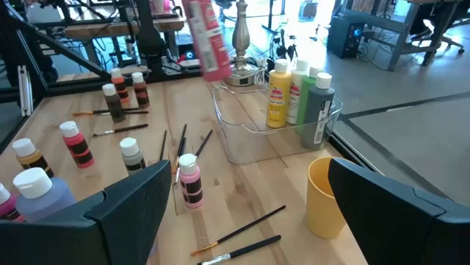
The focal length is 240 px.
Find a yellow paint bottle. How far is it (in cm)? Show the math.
Pixel: (280, 76)
Opposite edges: (269, 92), (288, 94)
Apparent size = sqrt((288 - 269)^2 + (94 - 92)^2) = 19 px
Real size ≈ 4.5 cm
Depth = focal length * real size / apparent size = 240 * 4.5 / 19 = 56.8 cm
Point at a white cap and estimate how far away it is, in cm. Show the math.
Pixel: (31, 181)
Opposite edges: (24, 171), (41, 196)
Apparent size = sqrt((41 - 24)^2 + (196 - 171)^2) = 30 px
Real size ≈ 3.2 cm
Depth = focal length * real size / apparent size = 240 * 3.2 / 30 = 25.6 cm
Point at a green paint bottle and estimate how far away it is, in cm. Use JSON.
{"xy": [309, 80], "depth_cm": 49.6}
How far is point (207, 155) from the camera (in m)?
0.52
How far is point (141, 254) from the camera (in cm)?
8.0
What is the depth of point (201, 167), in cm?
49.2
